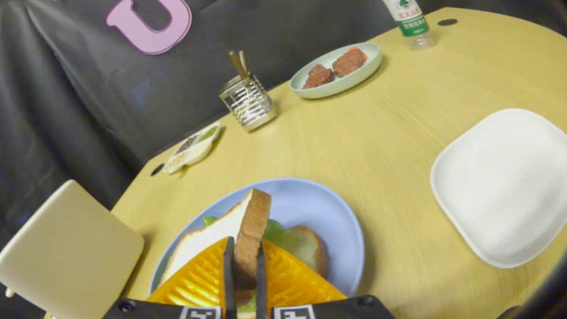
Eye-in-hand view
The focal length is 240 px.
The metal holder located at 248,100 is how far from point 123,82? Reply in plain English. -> Roughly 62.9 cm.
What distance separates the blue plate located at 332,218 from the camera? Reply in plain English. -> It's about 19.1 cm away.
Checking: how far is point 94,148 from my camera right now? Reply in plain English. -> Point 94,148 sits about 76.4 cm away.
